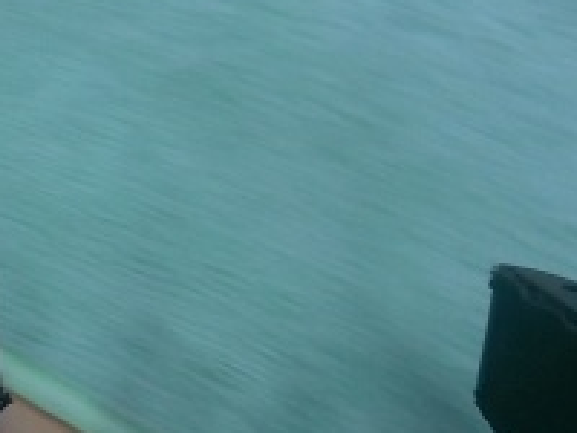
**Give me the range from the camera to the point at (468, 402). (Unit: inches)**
Its depth is about 4.9 in.

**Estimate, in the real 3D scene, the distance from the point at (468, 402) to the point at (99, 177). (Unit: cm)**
About 9.4 cm, straight-line.

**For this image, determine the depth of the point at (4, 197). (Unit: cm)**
It's roughly 14.3 cm from the lens.

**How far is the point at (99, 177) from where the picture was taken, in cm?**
Roughly 14.6 cm.

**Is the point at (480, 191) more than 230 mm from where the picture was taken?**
No

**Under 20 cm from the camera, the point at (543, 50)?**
Yes

